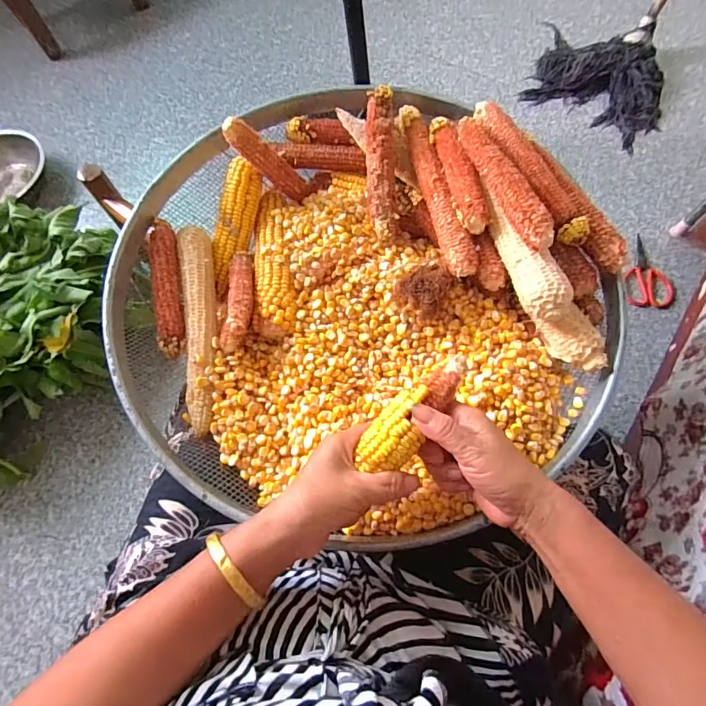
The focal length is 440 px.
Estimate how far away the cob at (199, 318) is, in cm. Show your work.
Edges: (195, 226), (205, 435)
Actual span across the line of sight ≈ 22.2 cm
Span in pixels = √((205 - 195)² + (435 - 226)²) = 209 px
Distance = focal length × actual span / span in pixels = 440 × 22.2 / 209 = 46.7 cm
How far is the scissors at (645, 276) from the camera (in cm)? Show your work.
Edges: (635, 240), (675, 298)
Actual span across the line of sight ≈ 15.2 cm
Span in pixels = √((675 - 635)² + (298 - 240)²) = 70 px
Distance = focal length × actual span / span in pixels = 440 × 15.2 / 70 = 95.5 cm
